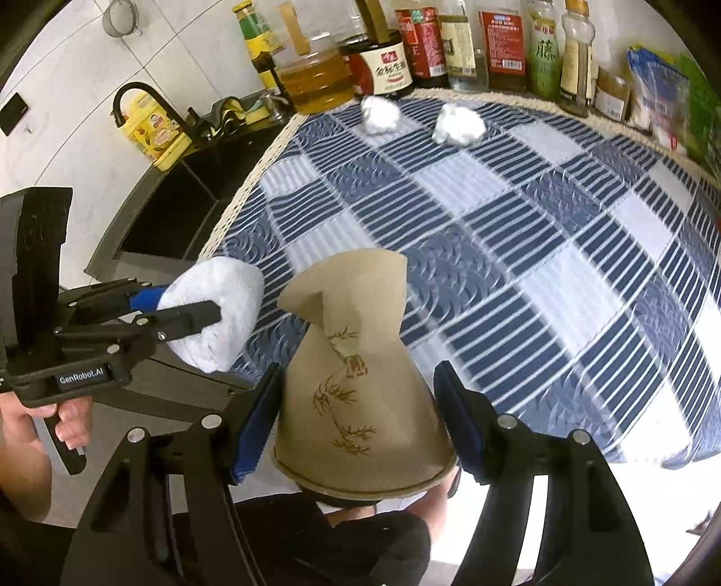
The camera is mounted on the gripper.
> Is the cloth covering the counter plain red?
No, it has a blue and white patchwork pattern.
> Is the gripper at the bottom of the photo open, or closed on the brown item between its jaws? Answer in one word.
Closed
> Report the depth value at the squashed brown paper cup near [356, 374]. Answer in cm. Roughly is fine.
9
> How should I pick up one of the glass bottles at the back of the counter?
Grip it firmly and keep it upright.
